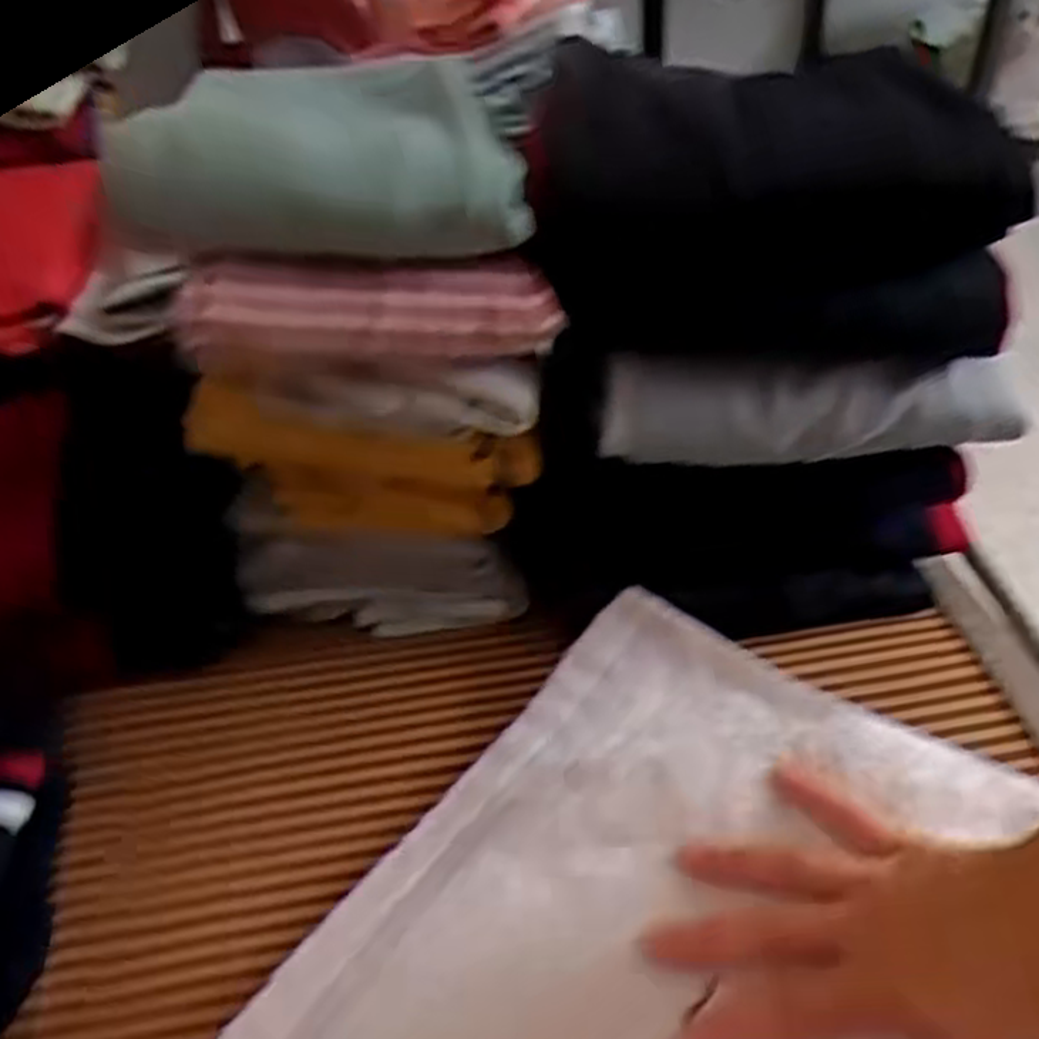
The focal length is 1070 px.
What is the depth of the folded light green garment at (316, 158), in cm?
47.0
